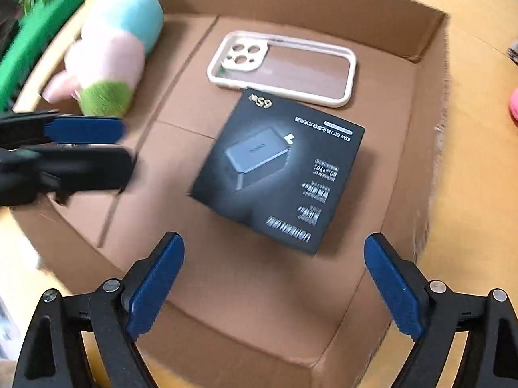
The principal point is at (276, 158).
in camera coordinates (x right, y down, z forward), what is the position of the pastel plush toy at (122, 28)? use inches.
(-6.3, -5.8, 7.8)
